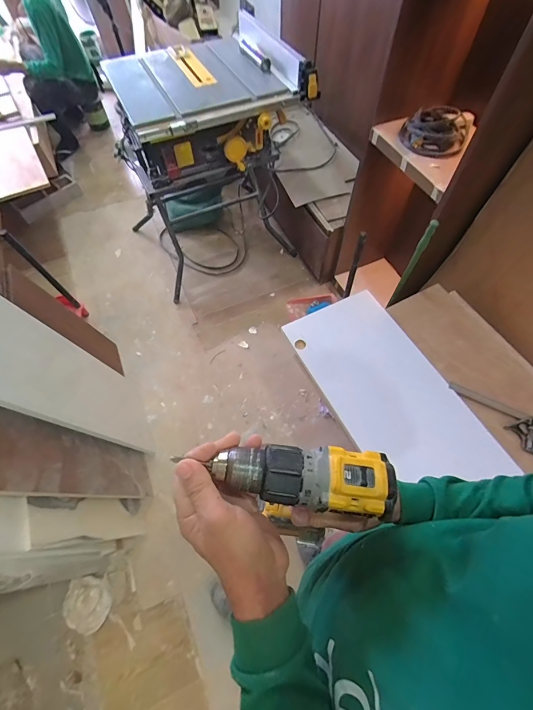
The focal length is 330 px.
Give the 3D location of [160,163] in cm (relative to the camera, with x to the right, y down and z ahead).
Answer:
(-43.5, -78.6, 136.5)

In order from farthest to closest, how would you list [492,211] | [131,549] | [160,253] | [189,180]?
[160,253] > [189,180] > [131,549] > [492,211]

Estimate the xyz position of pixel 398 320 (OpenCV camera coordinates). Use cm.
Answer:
(43.3, -11.2, 109.6)

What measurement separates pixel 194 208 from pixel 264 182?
476 mm

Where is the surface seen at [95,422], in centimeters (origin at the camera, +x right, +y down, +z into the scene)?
(-57.5, 22.7, 111.9)

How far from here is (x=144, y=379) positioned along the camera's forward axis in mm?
1592

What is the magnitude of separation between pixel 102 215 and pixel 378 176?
1.797 meters

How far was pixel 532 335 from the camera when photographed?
3.429ft

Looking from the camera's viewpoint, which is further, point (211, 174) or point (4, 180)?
point (4, 180)

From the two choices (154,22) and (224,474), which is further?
(154,22)

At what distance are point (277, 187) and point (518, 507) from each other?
1774 mm

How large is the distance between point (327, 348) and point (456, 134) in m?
0.861

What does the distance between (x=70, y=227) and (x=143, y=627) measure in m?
2.250

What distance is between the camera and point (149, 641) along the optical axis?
1.167 metres

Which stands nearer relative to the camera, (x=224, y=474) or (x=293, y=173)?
(x=224, y=474)

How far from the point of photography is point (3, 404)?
2.635ft

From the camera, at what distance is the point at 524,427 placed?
93.5 centimetres

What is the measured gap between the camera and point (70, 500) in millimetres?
976

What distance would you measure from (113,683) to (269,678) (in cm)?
129.2

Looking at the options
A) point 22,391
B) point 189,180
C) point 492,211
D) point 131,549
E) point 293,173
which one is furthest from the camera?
point 293,173

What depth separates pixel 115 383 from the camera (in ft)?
4.665

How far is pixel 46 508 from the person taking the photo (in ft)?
2.948

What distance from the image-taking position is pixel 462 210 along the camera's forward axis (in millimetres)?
1111
